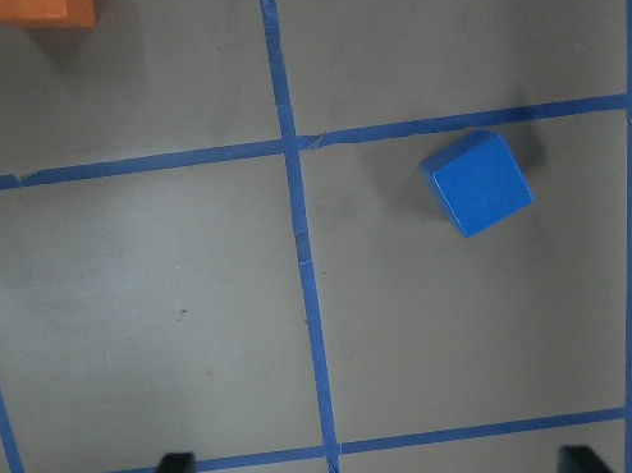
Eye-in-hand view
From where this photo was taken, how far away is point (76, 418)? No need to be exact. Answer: 0.46 metres
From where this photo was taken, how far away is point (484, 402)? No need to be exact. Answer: 0.46 metres
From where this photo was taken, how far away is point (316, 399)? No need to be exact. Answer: 0.45 metres
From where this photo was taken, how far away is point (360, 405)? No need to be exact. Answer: 0.46 metres
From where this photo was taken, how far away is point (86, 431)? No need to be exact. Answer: 0.46 metres
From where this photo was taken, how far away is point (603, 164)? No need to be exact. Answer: 0.41 metres
